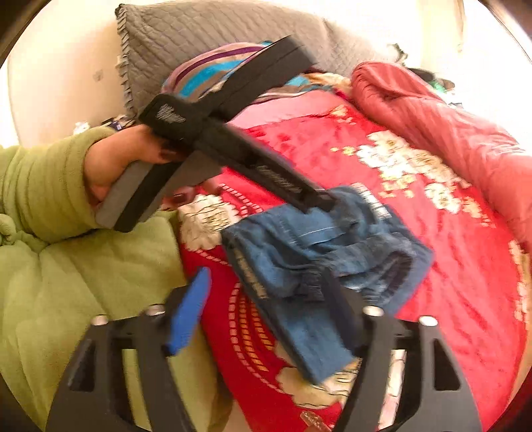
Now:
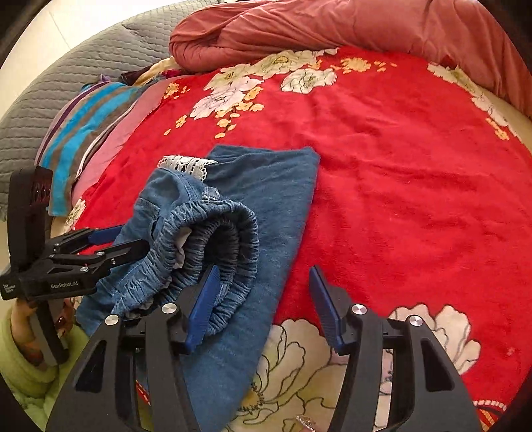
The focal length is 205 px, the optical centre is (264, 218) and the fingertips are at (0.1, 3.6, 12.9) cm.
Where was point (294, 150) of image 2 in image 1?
[427, 247]
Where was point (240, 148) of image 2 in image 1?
[398, 218]
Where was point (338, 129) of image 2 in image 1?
[446, 250]
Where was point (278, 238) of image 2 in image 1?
[406, 286]
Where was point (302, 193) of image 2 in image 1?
[422, 272]
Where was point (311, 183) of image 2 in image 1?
[426, 271]
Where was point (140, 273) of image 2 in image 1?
[351, 253]
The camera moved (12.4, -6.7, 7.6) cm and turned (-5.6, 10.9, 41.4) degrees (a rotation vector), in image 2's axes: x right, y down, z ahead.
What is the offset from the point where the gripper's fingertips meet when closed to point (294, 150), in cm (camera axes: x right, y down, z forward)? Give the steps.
In image 1: (427, 247)
Lens distortion: too large to triangulate
Estimated depth ≈ 17.7 cm
Right of the camera ≈ 2.7 cm
Down from the camera ≈ -6.2 cm
From the fingertips = (right, down, depth) - fingertips = (2.7, -6.2, 17.7) - (0.1, 3.6, 12.9) = (2.6, -9.8, 4.8) cm
Would closing now pinch that exact spot? no
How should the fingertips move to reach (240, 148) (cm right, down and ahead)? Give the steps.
In image 1: (398, 218)
Lens distortion: too large to triangulate
Estimated depth ≈ 20.7 cm
Right of the camera ≈ -2.5 cm
Down from the camera ≈ -7.4 cm
From the fingertips = (right, down, depth) - fingertips = (-2.5, -7.4, 20.7) - (0.1, 3.6, 12.9) = (-2.6, -11.0, 7.8) cm
Would closing now pinch that exact spot? no
